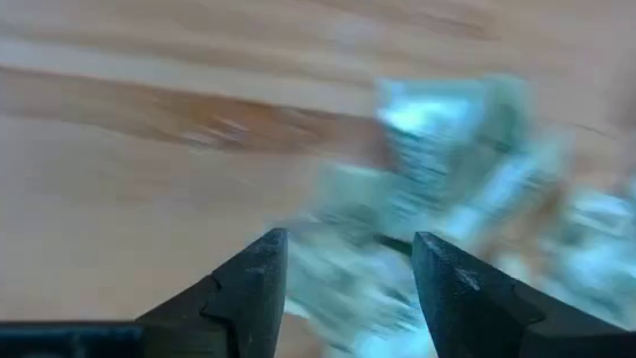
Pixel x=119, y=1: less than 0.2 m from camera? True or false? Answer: true
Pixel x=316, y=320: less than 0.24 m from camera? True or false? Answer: true
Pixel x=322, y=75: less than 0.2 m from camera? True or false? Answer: true
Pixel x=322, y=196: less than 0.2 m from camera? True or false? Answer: true
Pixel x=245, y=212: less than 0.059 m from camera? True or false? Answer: false
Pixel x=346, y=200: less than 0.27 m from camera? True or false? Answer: true
